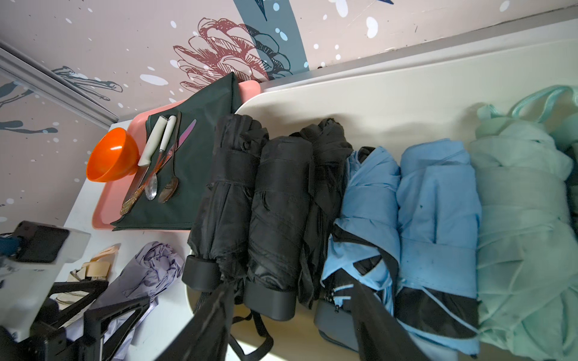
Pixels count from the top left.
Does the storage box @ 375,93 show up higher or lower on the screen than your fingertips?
higher
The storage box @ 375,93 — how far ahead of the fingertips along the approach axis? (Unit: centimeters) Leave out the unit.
18.4
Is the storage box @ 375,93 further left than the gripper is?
no
